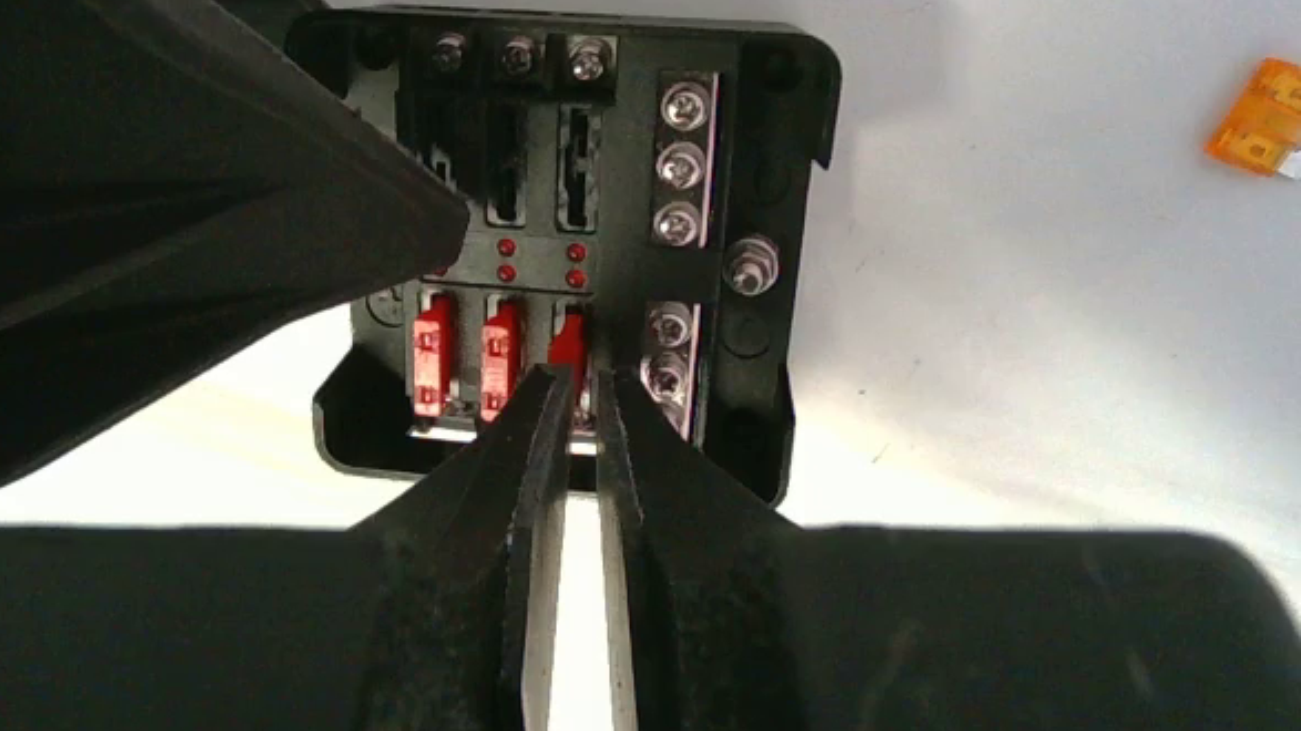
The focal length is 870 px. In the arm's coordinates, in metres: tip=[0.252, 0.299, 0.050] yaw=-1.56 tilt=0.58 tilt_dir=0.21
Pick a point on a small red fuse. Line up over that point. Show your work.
Small red fuse: at (431, 331)
Spot straight below the gripper: (572, 368)
Gap right in the image ≈ -0.027 m
Gap up in the image ≈ 0.004 m
Image right, in the arm's axes = (cos(yaw), sin(yaw)) = (cos(-1.56), sin(-1.56)) = (0.011, -1.000)
Image up, in the arm's axes = (-sin(yaw), cos(yaw)) = (1.000, 0.011)
Move = gap right · image right + gap up · image up = -0.027 · (0.011, -1.000) + 0.004 · (1.000, 0.011) = (0.004, 0.027) m
New position = tip + move = (0.252, 0.299) + (0.004, 0.027) = (0.256, 0.326) m
Distance to move = √(0.004² + 0.027²) = 0.027 m
Already lined up (within 0.02 m)? 0.027 ≥ 0.02, so no
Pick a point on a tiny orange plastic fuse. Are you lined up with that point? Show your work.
Tiny orange plastic fuse: at (1259, 136)
Spot straight below the gripper: (572, 368)
Gap right in the image ≈ 0.122 m
Gap up in the image ≈ 0.039 m
Image right, in the arm's axes = (cos(yaw), sin(yaw)) = (cos(-1.56), sin(-1.56)) = (0.011, -1.000)
Image up, in the arm's axes = (-sin(yaw), cos(yaw)) = (1.000, 0.011)
Move = gap right · image right + gap up · image up = 0.122 · (0.011, -1.000) + 0.039 · (1.000, 0.011) = (0.040, -0.122) m
New position = tip + move = (0.252, 0.299) + (0.040, -0.122) = (0.292, 0.177) m
Distance to move = √(0.040² + (-0.122)²) = 0.128 m
Lined up (within 0.02 m)? 0.128 ≥ 0.02, so no
